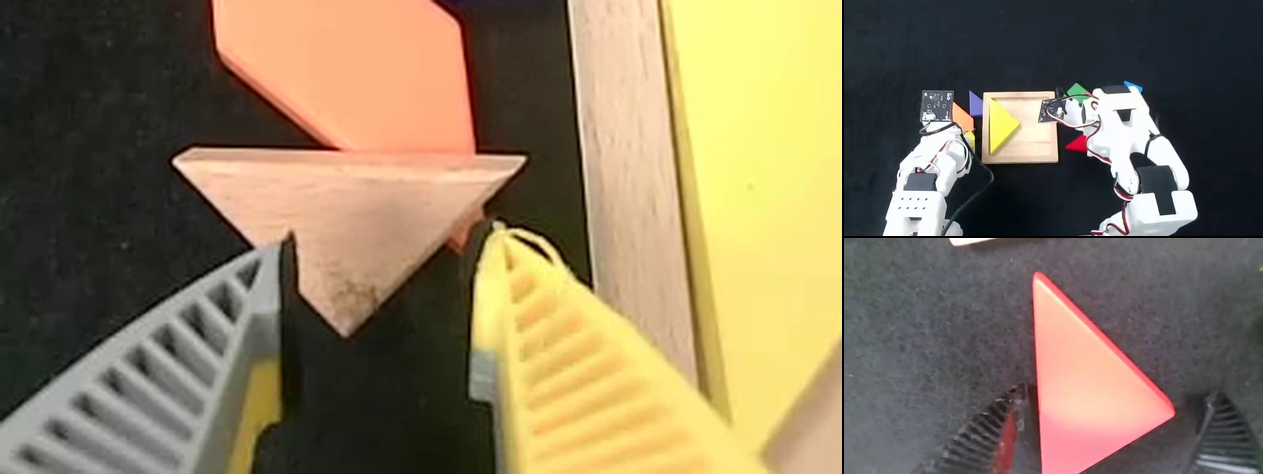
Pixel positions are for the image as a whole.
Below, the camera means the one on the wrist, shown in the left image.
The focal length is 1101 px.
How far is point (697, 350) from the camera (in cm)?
14.7
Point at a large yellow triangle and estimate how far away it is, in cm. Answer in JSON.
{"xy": [792, 96], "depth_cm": 15.2}
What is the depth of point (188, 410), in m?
0.106
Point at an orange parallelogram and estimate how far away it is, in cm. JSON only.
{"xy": [333, 22], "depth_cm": 15.8}
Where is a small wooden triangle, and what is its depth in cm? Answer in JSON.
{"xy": [349, 220], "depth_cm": 14.6}
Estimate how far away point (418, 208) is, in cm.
14.4
